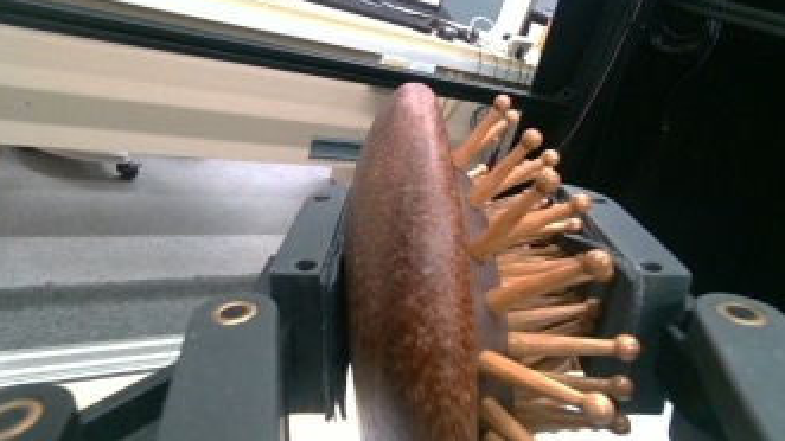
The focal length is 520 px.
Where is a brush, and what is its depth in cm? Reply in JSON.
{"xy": [515, 328], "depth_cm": 9.0}
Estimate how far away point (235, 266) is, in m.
1.473
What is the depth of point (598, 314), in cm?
8.9
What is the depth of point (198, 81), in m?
1.216
